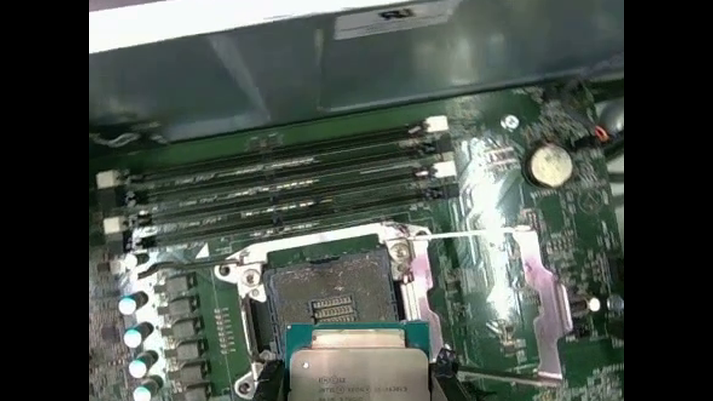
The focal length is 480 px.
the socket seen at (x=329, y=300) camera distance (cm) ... 22.6
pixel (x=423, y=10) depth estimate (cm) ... 11.8
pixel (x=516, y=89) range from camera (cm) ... 23.6
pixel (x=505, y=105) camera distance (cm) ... 23.6
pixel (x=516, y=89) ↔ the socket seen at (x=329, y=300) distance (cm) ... 13.6
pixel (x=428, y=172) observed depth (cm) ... 22.3
